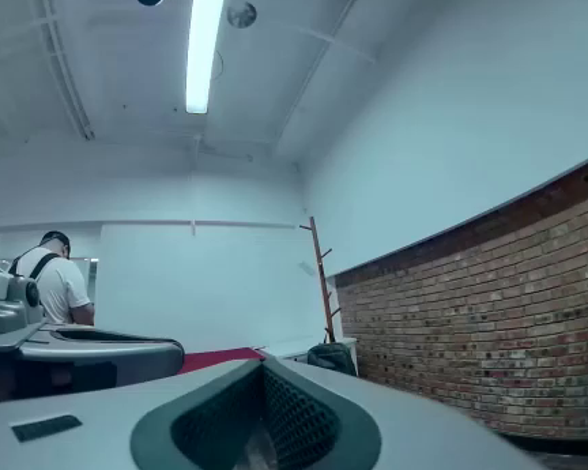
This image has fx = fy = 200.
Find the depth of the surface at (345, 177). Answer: 2.063 m
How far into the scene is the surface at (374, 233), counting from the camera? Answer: 1.708 m
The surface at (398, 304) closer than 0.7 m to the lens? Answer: no
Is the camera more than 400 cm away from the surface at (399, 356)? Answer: no
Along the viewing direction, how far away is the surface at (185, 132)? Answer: 2.208 m
